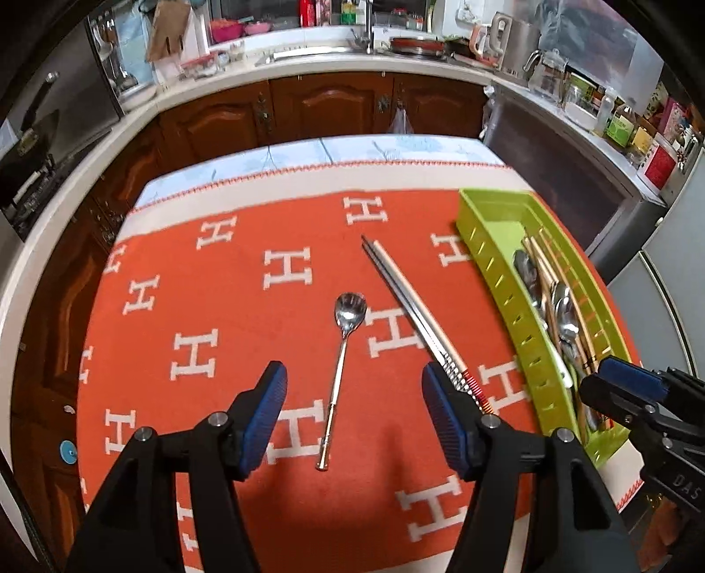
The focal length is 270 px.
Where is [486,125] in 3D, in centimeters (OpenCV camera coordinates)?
(48.9, -62.8, 74.7)

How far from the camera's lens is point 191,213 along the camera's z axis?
0.994 feet

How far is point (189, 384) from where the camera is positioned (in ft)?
0.625

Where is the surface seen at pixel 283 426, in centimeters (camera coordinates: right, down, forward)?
(-5.0, 9.3, 17.9)

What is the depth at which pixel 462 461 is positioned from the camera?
0.207 feet

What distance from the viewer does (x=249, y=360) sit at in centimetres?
20.5

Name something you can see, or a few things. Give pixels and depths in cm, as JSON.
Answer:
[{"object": "metal chopsticks", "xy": [406, 304], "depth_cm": 23.1}, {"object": "spoon", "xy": [342, 366], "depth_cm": 20.3}]

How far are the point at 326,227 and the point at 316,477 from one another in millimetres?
237

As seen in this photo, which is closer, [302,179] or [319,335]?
[319,335]

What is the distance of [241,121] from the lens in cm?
62.9

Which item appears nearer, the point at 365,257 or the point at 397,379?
the point at 397,379

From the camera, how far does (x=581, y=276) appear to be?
8.41 inches

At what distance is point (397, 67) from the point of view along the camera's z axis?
1.878 feet

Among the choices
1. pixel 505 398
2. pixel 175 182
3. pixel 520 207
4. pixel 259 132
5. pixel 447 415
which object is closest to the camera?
pixel 447 415

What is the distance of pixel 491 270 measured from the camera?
9.25 inches

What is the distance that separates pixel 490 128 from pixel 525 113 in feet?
0.612

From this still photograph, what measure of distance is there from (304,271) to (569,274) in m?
0.290

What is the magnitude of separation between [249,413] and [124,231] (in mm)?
403
